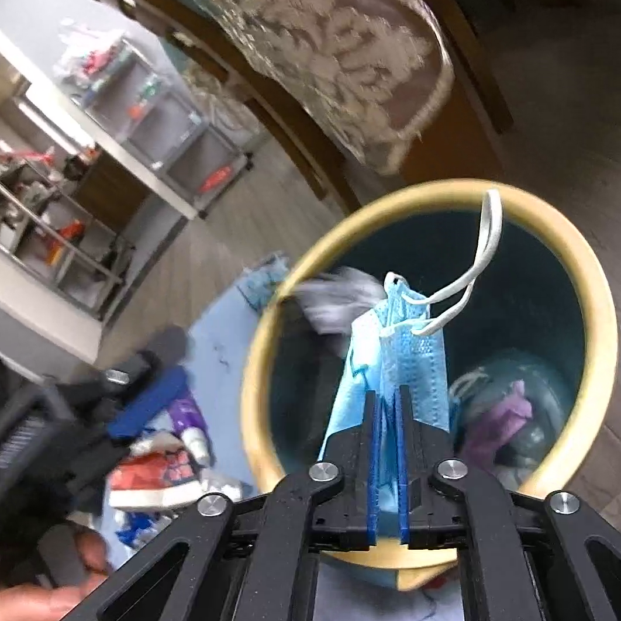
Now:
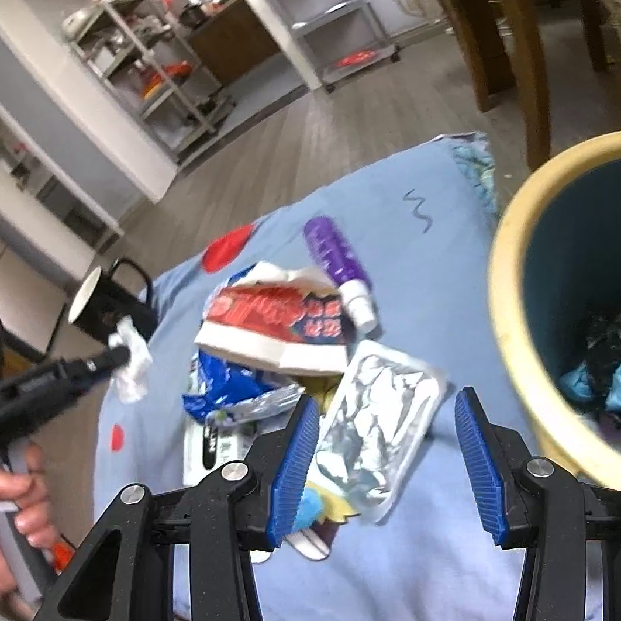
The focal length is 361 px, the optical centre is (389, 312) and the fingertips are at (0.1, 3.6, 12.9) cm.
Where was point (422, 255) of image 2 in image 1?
[226, 395]
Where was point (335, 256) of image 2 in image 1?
[177, 412]
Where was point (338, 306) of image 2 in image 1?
[185, 454]
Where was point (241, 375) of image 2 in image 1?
[144, 517]
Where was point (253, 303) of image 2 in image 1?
[134, 470]
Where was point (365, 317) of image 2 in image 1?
[199, 454]
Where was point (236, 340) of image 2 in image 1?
[132, 498]
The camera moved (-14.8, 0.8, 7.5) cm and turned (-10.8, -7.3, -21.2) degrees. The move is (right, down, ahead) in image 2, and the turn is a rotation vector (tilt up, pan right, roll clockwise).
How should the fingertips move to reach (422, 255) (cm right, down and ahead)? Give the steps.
Match in image 1: (226, 395)
Lens distortion: too large to triangulate
Depth by eye: about 26.5 cm
Right of the camera = (x - centre x) * depth / focal length = (422 - 389) * 26.5 / 361 = 2.4 cm
Down from the camera = (y - centre y) * depth / focal length = (255 - 312) * 26.5 / 361 = -4.2 cm
From the fingertips = (right, down, depth) - fingertips = (2.4, -4.2, 26.5) - (0.1, 3.6, 12.9) = (2.3, -7.8, 13.6) cm
Between the fingers? no
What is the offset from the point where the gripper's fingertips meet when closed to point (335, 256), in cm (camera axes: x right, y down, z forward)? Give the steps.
Match in image 1: (177, 412)
Lens distortion: too large to triangulate
Depth by eye: about 27.3 cm
Right of the camera = (x - centre x) * depth / focal length = (335 - 389) * 27.3 / 361 = -4.1 cm
Down from the camera = (y - centre y) * depth / focal length = (256 - 312) * 27.3 / 361 = -4.2 cm
From the fingertips = (right, down, depth) - fingertips = (-4.1, -4.2, 27.3) - (0.1, 3.6, 12.9) = (-4.2, -7.8, 14.4) cm
Between the fingers? no
